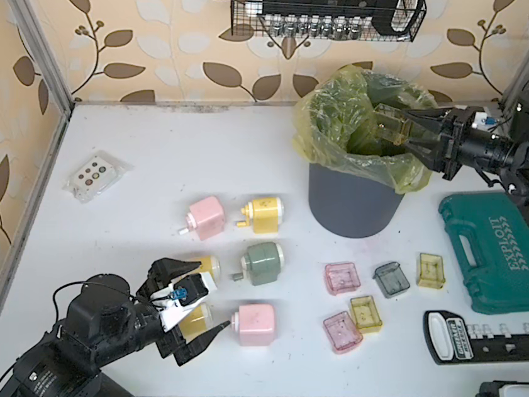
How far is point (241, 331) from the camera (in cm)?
79.6
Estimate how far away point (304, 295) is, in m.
0.91
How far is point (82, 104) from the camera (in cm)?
124.7
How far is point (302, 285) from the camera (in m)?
0.92
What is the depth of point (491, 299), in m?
0.85
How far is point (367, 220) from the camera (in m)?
1.00
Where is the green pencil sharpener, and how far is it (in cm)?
(261, 262), 86.6 cm
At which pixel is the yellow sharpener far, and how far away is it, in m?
(262, 215), 0.944 m
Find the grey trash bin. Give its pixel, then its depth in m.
(344, 209), 1.002 m
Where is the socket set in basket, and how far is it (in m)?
(395, 5), 0.850 m
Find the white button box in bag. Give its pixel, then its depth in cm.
(97, 171), 105.1 cm
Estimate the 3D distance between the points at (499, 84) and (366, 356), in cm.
78.4
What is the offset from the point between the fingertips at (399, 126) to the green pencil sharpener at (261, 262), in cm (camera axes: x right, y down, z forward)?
-22.2, 24.8, 11.8
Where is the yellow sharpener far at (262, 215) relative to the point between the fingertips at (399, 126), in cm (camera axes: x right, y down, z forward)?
-22.0, 17.2, 19.7
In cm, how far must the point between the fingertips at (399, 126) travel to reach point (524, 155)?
19.3
